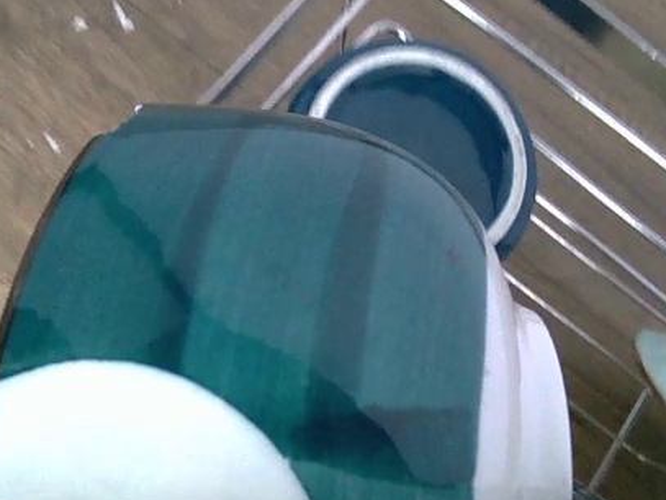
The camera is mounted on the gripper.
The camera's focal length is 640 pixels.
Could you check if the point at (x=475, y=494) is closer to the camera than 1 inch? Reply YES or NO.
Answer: NO.
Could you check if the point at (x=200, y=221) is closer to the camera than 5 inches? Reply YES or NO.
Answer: YES.
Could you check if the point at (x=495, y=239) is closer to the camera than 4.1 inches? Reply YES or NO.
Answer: NO.
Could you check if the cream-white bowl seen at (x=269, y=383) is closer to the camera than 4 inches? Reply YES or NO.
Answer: YES.
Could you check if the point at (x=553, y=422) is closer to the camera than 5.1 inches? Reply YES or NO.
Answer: YES.
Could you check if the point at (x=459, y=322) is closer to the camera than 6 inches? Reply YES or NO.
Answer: YES.
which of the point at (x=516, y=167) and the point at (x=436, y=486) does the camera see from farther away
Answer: point at (x=516, y=167)
